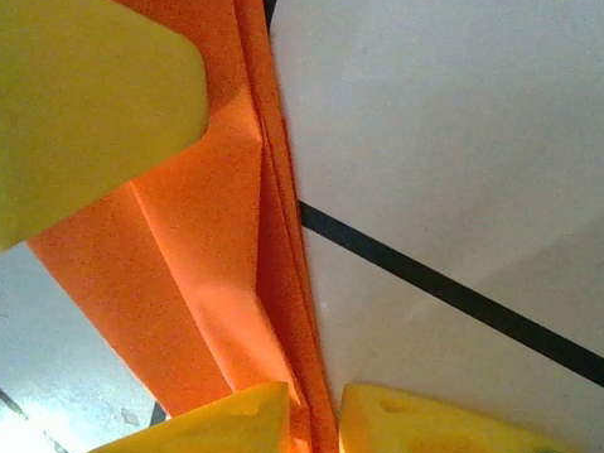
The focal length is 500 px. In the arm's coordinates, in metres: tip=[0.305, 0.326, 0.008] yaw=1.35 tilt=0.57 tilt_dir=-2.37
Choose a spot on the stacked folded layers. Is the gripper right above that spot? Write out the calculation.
Stacked folded layers: pixel (191, 255)
Where the gripper would land: (322, 406)
Gap right in the image ≈ -0.026 m
Gap up in the image ≈ 0.028 m
Image right, in the arm's axes = (cos(yaw), sin(yaw)) = (cos(1.35), sin(1.35)) = (0.219, 0.976)
Image up, in the arm's axes = (-sin(yaw), cos(yaw)) = (-0.976, 0.219)
Move = gap right × image right + gap up × image up = -0.026 × (0.219, 0.976) + 0.028 × (-0.976, 0.219) = (-0.033, -0.019) m
Goal = tip + move = (0.305, 0.326) + (-0.033, -0.019) = (0.272, 0.307) m
Length of the move = √((-0.033)² + (-0.019)²) = 0.038 m
Lined up (within 0.02 m)? 0.038 ≥ 0.02, so no
